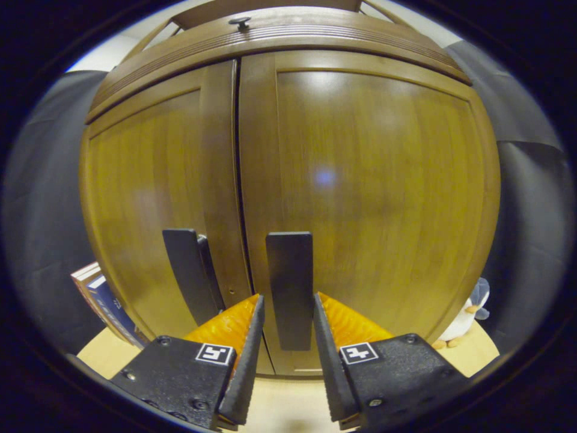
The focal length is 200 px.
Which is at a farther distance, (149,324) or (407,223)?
(149,324)

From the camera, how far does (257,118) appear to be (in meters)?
0.115

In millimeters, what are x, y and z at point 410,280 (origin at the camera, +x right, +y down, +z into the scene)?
(117, 68, 146)

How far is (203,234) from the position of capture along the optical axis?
0.455 feet

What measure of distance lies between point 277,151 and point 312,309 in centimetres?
13.5

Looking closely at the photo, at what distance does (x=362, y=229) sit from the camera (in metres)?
0.136

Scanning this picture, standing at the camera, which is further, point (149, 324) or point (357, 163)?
point (149, 324)

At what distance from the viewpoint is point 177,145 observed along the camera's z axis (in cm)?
12.4

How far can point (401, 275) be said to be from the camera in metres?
0.145

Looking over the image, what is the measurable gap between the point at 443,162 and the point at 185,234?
213 mm

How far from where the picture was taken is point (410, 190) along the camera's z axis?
0.124 metres

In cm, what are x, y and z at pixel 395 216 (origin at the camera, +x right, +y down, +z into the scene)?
(8.2, -0.1, 13.1)

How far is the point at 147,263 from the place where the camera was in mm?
160

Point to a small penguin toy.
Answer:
[466, 322]

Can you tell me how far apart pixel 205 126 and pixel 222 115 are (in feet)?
0.051

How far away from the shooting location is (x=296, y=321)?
13.8 centimetres

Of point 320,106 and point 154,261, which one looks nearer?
point 320,106

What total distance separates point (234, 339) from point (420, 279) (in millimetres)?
171
